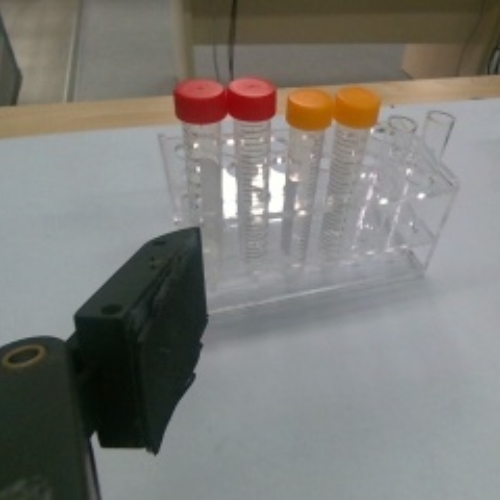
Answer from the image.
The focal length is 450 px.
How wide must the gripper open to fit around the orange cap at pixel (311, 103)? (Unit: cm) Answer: Maybe 2.0 centimetres.
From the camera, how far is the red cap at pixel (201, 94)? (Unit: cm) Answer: 17.8 centimetres, roughly.
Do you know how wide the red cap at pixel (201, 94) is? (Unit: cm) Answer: I'd say 1.9 centimetres.
